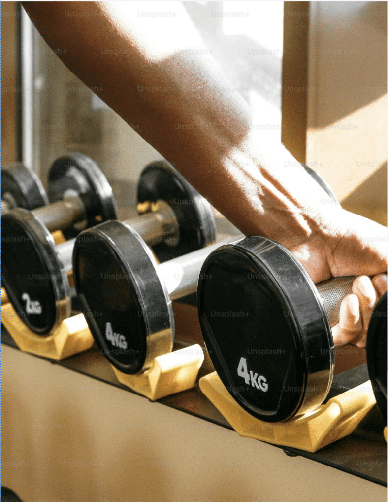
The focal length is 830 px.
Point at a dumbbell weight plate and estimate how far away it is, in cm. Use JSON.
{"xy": [265, 328], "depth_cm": 54.6}
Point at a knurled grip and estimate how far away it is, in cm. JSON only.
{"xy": [334, 295], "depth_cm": 58.4}
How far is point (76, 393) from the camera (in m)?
0.78
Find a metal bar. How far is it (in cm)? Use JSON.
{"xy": [188, 269], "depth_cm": 70.5}
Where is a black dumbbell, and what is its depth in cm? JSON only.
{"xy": [137, 297], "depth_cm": 62.8}
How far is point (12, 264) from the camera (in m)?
0.79
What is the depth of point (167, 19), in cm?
55.7
